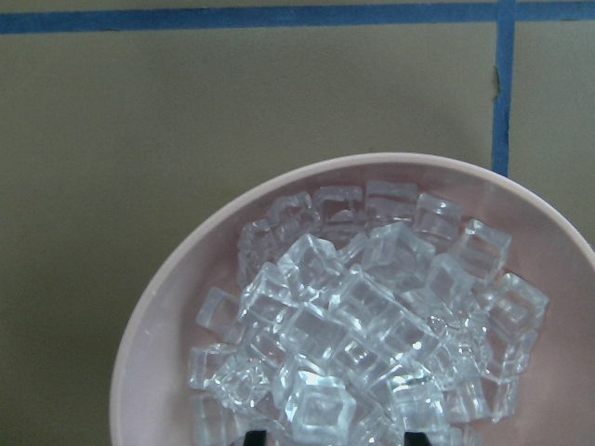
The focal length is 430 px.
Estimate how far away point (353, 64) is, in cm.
23.4
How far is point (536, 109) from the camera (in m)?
0.246
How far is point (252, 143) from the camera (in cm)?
23.7
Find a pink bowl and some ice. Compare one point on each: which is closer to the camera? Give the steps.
Pink bowl: at (550, 255), depth ≈ 17.3 cm
Ice: at (218, 315), depth ≈ 21.5 cm
Depths: 17.3 < 21.5
Closer: pink bowl
